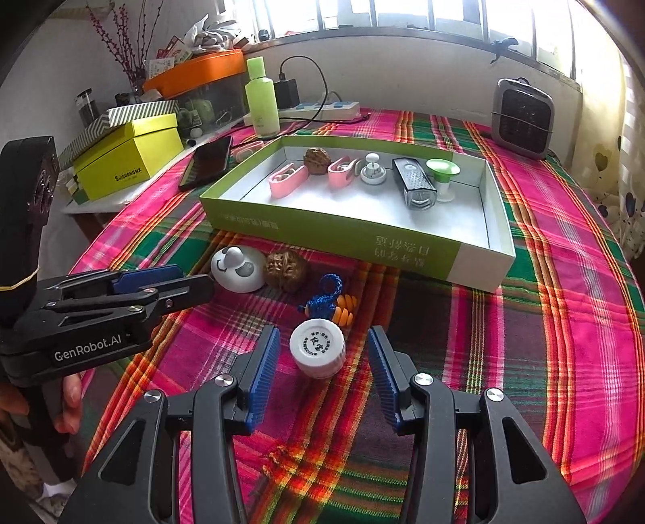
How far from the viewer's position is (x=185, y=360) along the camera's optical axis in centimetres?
13.3

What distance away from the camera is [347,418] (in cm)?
10.5

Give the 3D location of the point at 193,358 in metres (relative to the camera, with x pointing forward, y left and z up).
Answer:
(0.134, 0.080, -0.055)

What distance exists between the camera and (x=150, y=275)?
0.498 feet

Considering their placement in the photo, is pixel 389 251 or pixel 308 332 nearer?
pixel 308 332

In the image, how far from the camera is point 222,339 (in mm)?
142

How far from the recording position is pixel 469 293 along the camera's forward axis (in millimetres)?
140

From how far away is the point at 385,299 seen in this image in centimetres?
14.8

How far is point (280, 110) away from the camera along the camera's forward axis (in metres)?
0.45

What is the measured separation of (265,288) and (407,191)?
0.442ft

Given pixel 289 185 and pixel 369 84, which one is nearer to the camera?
pixel 289 185

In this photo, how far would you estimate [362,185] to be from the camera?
232 mm

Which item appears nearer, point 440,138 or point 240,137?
point 440,138

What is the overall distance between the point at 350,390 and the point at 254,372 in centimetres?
5.6

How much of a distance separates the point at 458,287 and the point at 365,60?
0.60 metres

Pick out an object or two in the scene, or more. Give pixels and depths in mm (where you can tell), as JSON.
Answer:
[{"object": "plaid cloth", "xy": [543, 322]}, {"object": "walnut", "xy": [288, 269], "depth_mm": 145}, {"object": "smiley hook", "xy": [238, 267], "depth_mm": 153}, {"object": "green tray", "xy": [335, 238], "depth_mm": 161}, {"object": "blue cord charm", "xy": [323, 304]}, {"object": "white cap", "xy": [317, 348], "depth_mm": 113}]

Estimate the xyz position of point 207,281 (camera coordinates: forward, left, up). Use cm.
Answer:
(14.8, 7.3, -0.7)

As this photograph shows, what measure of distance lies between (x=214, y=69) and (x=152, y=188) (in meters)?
0.34
